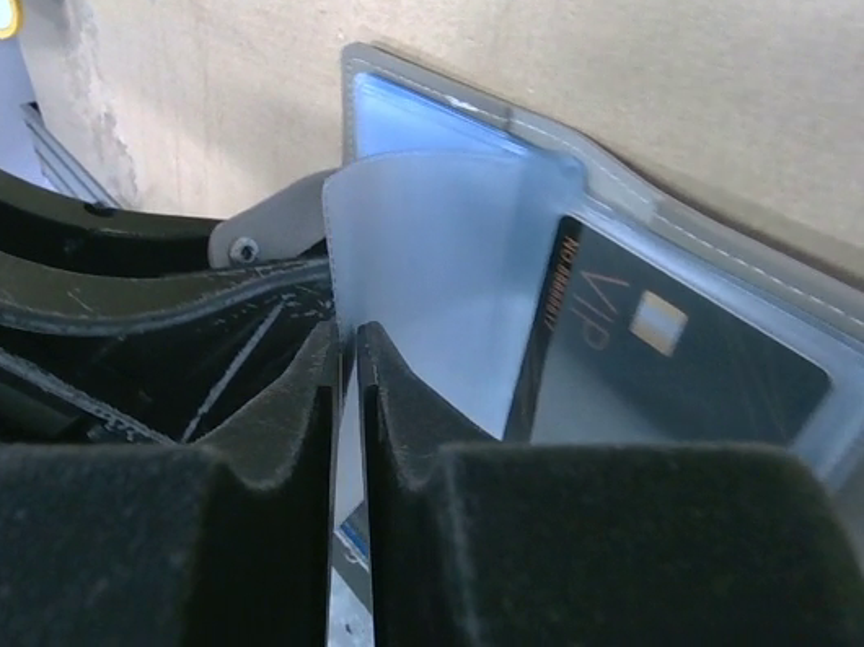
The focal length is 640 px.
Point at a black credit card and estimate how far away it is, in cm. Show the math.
Location: (633, 357)
Opposite edges: (533, 326), (820, 401)
Size in the image = sqrt((820 - 533)^2 + (401 - 326)^2) = 297 px
Real size ≈ 6.0 cm
Depth = focal length * real size / size in the image = 640 * 6.0 / 297 = 12.9 cm
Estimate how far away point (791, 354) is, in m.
0.109
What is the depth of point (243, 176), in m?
0.281
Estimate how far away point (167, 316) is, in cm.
15.4
